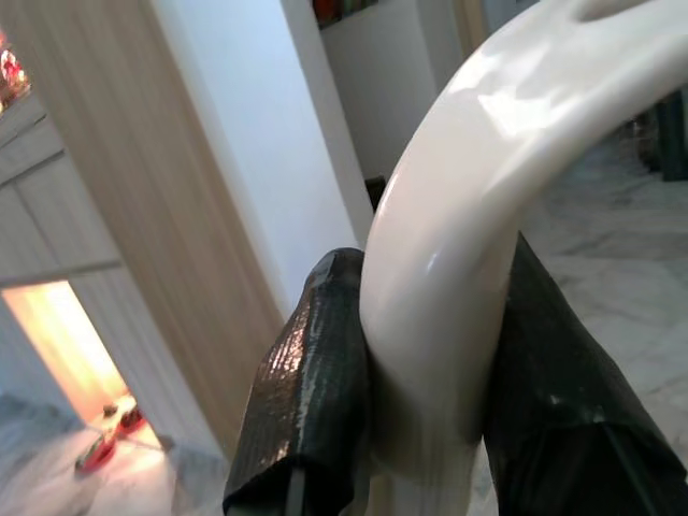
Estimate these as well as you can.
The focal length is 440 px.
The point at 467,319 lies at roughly 2 inches from the camera.
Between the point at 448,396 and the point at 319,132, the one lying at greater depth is the point at 319,132.
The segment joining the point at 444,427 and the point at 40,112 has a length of 49 inches.
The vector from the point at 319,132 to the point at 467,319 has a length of 44 inches.
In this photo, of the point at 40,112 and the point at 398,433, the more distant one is the point at 40,112.
